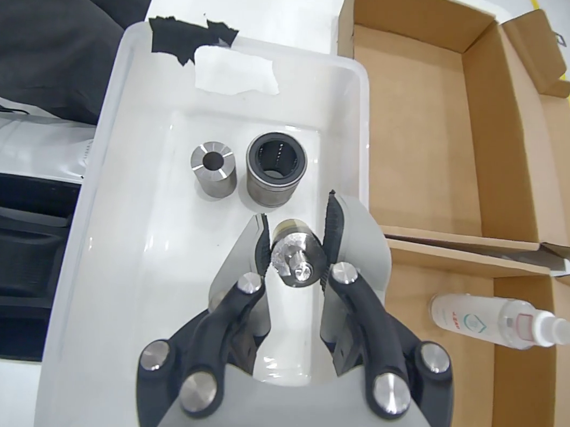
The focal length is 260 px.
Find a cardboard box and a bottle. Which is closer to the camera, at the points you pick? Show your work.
Cardboard box: at (515, 403), depth ≈ 25.3 cm
Bottle: at (487, 324), depth ≈ 20.9 cm
Depths: 20.9 < 25.3
Closer: bottle
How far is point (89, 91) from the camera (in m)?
0.447
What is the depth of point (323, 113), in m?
0.280
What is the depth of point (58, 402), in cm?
13.6
